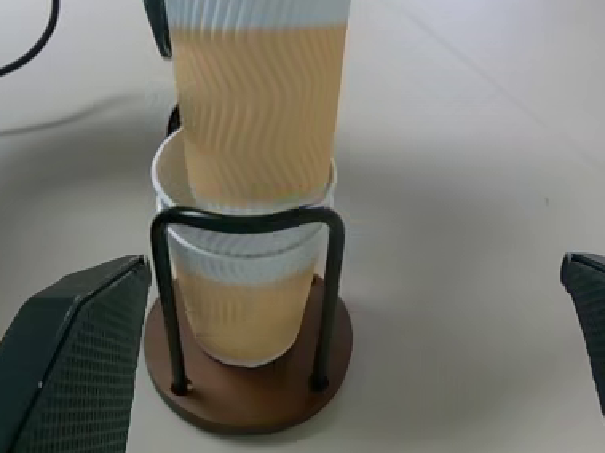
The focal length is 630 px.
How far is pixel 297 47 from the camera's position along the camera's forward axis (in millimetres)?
185

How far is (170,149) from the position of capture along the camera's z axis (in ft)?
0.771

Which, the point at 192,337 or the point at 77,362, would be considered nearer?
the point at 77,362

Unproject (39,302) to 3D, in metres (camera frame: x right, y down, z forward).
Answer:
(-0.033, 0.009, 0.077)

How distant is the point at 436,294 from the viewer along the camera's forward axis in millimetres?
316

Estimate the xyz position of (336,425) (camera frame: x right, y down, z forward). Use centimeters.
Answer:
(1.4, 8.3, 26.6)

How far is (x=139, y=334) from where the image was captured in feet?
0.324

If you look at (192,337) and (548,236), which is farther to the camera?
(548,236)

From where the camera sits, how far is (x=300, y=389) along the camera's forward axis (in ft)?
0.882

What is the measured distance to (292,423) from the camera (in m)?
0.262

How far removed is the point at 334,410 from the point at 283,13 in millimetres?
168

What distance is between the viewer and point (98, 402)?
78 mm

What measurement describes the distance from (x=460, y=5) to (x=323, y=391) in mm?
397

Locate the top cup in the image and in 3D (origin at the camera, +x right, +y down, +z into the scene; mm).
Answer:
(259, 90), at (-13, -41, 189)

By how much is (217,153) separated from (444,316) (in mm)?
155

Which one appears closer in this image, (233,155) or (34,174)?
(233,155)

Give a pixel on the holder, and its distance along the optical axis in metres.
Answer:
(246, 369), 0.273 metres

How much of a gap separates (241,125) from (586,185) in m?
0.271

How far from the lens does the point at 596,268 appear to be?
95 mm
